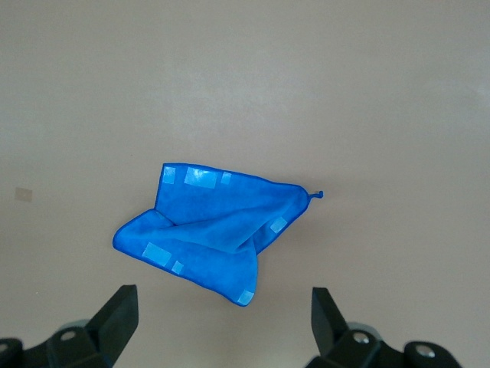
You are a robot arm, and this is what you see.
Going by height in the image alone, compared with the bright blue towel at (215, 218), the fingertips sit lower.
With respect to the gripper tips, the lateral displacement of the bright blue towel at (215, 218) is 4.4 cm left.
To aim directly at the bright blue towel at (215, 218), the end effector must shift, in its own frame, down.
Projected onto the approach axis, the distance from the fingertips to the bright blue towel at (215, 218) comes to 38.5 cm.
